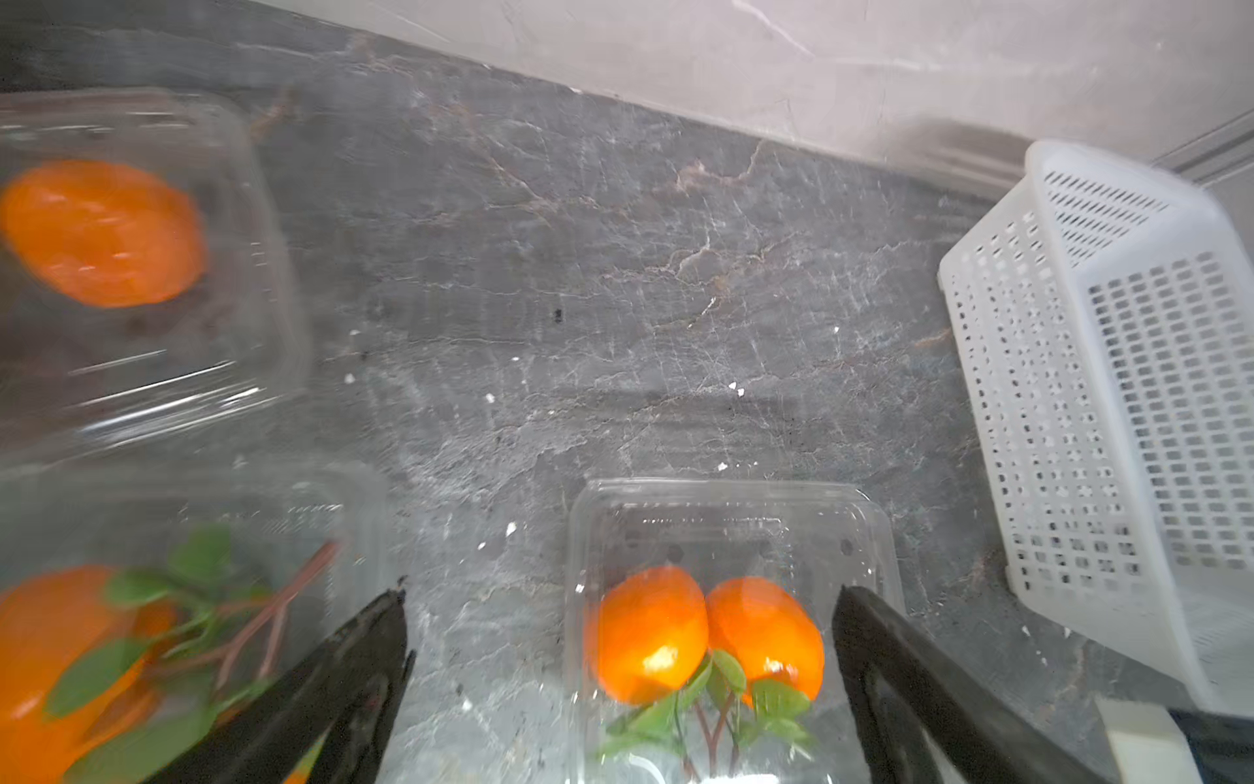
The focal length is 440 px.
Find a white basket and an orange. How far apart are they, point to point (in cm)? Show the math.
White basket: at (1099, 281), depth ≈ 43.5 cm
Orange: at (646, 630), depth ≈ 19.8 cm
Difference across the image ≈ 50.1 cm
Depth difference = 43.5 - 19.8 = 23.7 cm
Total distance = √(difference across the image² + depth difference²) = √(50.1² + 23.7²) = 55.4 cm
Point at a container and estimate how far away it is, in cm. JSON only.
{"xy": [803, 534], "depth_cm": 29.5}
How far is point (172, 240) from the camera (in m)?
0.195
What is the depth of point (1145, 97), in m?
0.383
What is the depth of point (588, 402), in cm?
27.1
